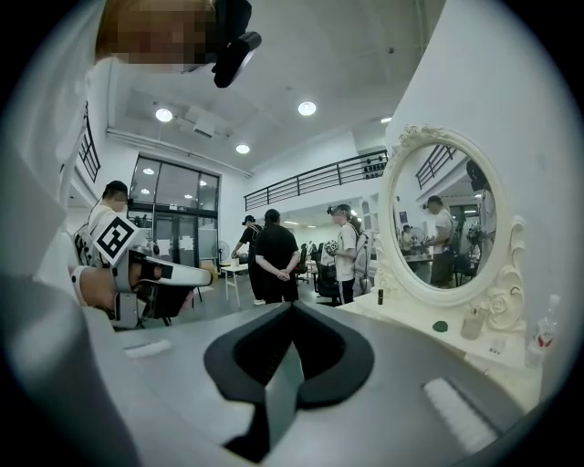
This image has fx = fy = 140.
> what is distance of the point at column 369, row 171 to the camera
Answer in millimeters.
About 3536 mm.
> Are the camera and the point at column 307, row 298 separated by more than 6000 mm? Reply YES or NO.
NO.
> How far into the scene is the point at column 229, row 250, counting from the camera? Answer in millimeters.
About 5322 mm.
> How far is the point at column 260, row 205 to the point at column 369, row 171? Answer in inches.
About 168.2 in.
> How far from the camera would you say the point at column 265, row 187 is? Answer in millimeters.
About 5621 mm.
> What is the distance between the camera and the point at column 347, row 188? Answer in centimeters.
About 382.5 cm.
